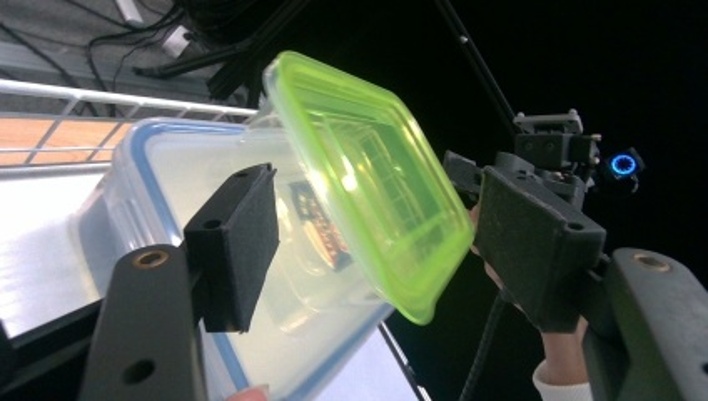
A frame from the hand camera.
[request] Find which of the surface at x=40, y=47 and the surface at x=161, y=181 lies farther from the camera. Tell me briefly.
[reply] I think the surface at x=40, y=47.
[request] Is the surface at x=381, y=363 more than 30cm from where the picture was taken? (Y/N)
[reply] Y
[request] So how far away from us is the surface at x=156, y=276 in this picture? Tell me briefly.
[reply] It's 6.6cm away.
